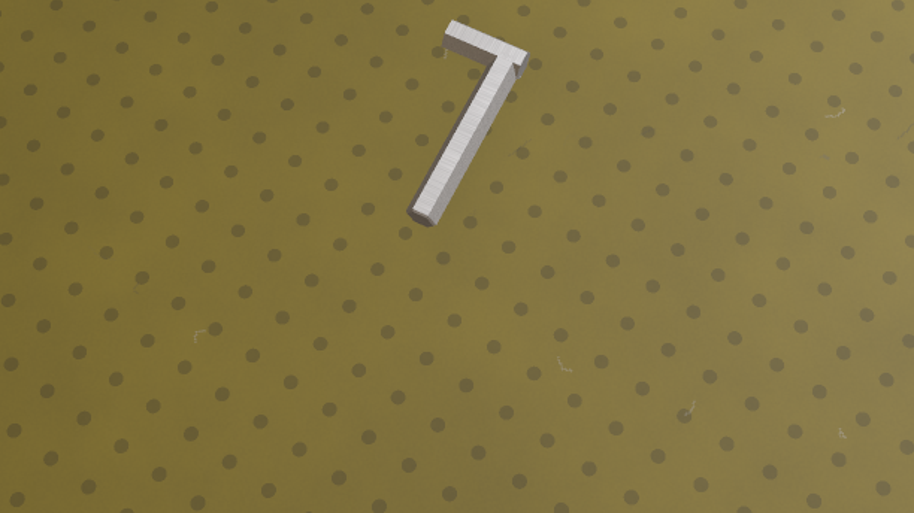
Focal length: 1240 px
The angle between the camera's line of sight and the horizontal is 70°.
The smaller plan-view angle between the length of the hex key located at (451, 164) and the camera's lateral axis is 63°.
